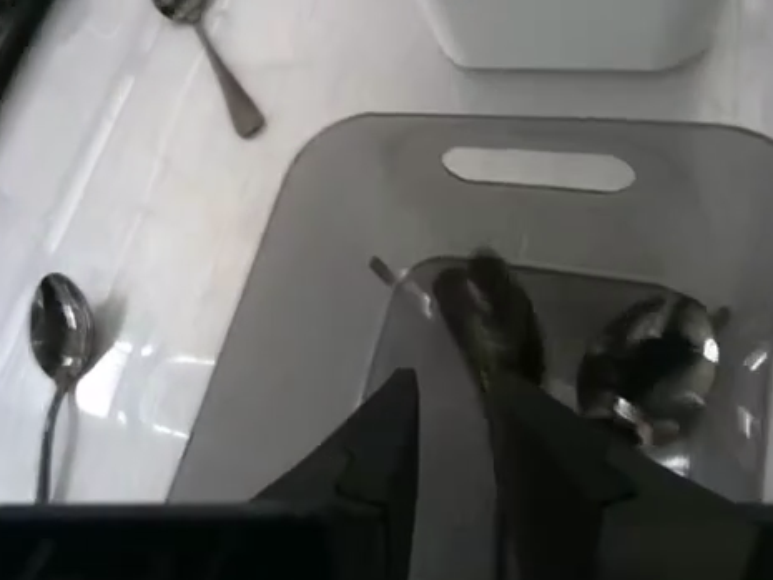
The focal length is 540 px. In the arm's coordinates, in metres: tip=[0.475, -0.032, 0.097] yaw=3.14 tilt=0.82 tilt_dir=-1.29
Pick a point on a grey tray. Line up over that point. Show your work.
Grey tray: pixel (733, 176)
Where the gripper would land: (510, 457)
Error right in the image ≈ 0.070 m
Error up in the image ≈ 0.056 m
Image right, in the arm's axes = (cos(yaw), sin(yaw)) = (cos(3.14), sin(3.14)) = (-1.000, 0.002)
Image up, in the arm's axes = (-sin(yaw), cos(yaw)) = (-0.002, -1.000)
Move = error right · image right + error up · image up = 0.070 · (-1.000, 0.002) + 0.056 · (-0.002, -1.000) = (-0.070, -0.056) m
Goal = tip + move = (0.475, -0.032) + (-0.070, -0.056) = (0.405, -0.088) m
Distance to move = √((-0.070)² + (-0.056)²) = 0.090 m
Already lined up (within 0.02 m)? 0.090 ≥ 0.02, so no
